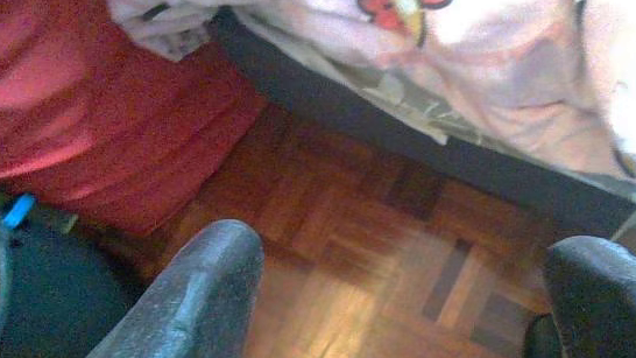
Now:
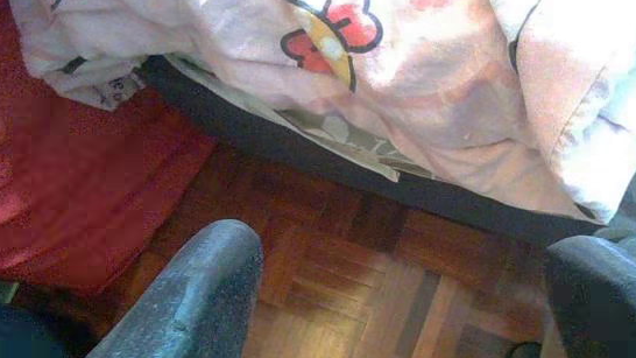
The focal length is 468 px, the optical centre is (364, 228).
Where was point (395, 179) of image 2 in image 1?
[443, 141]
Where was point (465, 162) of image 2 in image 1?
[517, 122]
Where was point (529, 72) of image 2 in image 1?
[593, 30]
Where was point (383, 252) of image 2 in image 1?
[419, 218]
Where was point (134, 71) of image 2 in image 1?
[204, 24]
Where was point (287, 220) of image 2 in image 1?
[328, 181]
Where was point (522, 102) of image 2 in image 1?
[580, 61]
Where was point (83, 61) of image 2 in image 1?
[164, 8]
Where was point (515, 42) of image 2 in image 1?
[582, 2]
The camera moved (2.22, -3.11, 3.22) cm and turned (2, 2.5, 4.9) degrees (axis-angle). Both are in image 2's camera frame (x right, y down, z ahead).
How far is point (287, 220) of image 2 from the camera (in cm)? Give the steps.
Match in image 1: (328, 181)
Lens distortion: small
Corrected for the turn = (328, 181) rotated by (-2, -2.5, -4.9) degrees = (304, 201)
Shift in y = 201 - 220 = -19 px
Pixels from centre = 201 - 228 = -27 px
Depth = (focal length × move down - pixels from centre × move ahead) / shift = (468 × (-3.11) - (-27) × 3.22) / (-19) = (-1455.48 - (-86.94)) / (-19) = -1368.54 / (-19) = 72.0 cm
